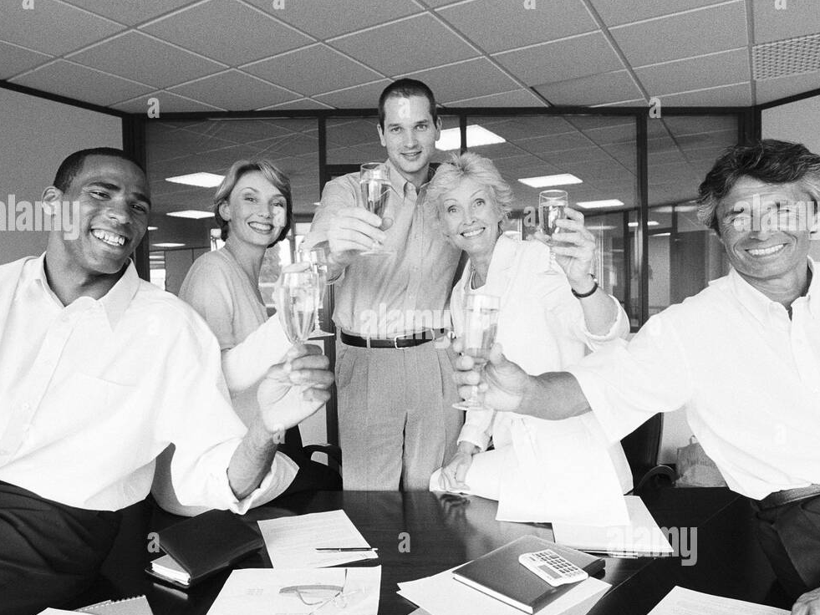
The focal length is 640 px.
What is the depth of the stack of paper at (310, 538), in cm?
155.7
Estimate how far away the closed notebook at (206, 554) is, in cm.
140.1
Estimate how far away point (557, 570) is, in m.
1.32
